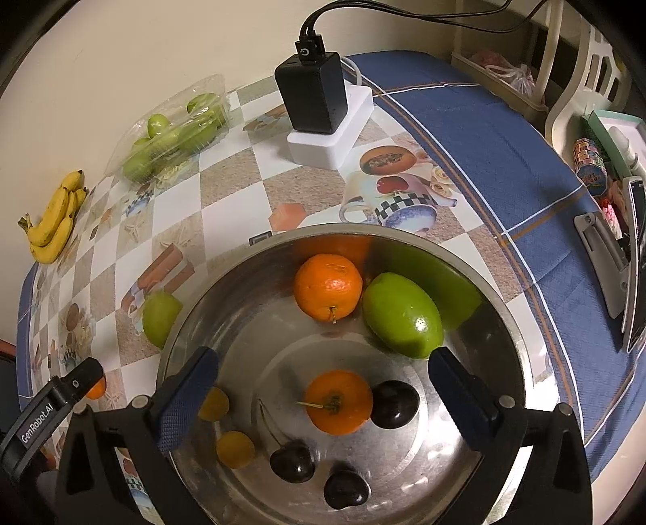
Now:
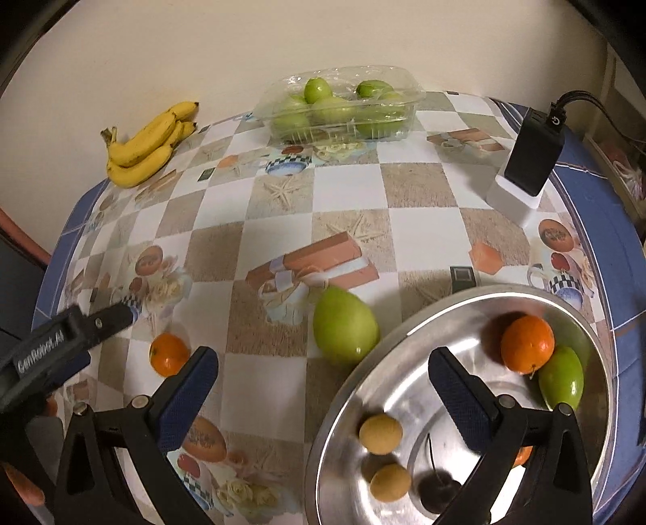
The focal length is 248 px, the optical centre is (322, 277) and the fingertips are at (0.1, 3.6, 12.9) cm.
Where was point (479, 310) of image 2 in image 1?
[257, 269]
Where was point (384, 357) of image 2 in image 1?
[178, 335]
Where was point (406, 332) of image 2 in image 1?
[190, 309]
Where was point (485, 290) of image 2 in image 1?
[250, 250]
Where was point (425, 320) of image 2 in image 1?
[201, 294]
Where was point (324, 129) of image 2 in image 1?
[160, 160]
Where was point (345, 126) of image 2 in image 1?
[172, 150]
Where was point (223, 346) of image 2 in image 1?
[118, 363]
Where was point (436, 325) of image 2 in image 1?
[217, 296]
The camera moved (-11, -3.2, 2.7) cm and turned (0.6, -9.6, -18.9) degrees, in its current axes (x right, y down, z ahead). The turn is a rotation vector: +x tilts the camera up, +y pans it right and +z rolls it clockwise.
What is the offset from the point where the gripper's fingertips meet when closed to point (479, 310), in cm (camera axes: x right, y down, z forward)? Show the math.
Same point in image 1: (257, 269)
Lens distortion: too large to triangulate
Depth by eye ≈ 13.0 cm
Right of the camera ≈ 9.7 cm
Down from the camera ≈ 2.0 cm
From the fingertips = (right, down, depth) - fingertips = (9.7, 2.0, 13.0) - (0.1, 3.6, 12.9) = (9.6, -1.6, 0.1) cm
Between the fingers? no
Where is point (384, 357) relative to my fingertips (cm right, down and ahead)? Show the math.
Same point in image 1: (178, 335)
Lens distortion: too large to triangulate
Depth by eye ≈ 12.5 cm
Right of the camera ≈ 3.3 cm
Down from the camera ≈ 4.2 cm
From the fingertips = (right, down, depth) - fingertips = (3.3, 4.2, 12.5) - (0.1, 3.6, 12.9) = (3.2, 0.6, -0.4) cm
Between the fingers? maybe
